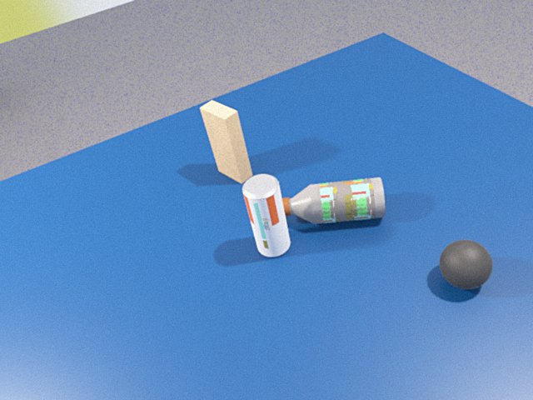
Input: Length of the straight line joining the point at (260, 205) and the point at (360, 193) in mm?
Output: 170 mm
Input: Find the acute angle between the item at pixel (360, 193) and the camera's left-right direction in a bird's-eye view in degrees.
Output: 2°
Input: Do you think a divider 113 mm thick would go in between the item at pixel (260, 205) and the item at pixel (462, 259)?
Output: yes
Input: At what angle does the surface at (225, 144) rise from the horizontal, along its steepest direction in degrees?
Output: 90°
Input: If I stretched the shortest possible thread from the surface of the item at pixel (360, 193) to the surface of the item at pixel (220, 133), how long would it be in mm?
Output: 125 mm
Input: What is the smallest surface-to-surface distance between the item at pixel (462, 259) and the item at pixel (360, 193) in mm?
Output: 113 mm
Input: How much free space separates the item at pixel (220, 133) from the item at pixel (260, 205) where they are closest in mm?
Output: 149 mm
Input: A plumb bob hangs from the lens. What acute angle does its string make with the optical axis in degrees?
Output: 48°
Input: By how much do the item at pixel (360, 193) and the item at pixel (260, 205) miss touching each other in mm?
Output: 17 mm
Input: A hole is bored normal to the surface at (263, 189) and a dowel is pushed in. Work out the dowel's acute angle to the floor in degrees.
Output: 89°
